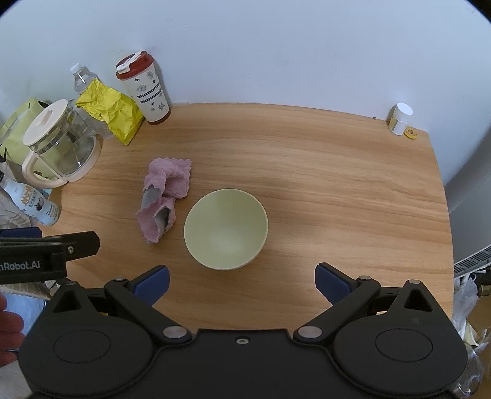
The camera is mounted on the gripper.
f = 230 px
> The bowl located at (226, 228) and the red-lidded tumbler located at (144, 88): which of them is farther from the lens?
The red-lidded tumbler
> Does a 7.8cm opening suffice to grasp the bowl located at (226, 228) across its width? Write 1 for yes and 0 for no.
0
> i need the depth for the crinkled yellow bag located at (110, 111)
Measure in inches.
17in
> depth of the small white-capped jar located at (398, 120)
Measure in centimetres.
38cm
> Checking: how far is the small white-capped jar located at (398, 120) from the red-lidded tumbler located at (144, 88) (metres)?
0.54m
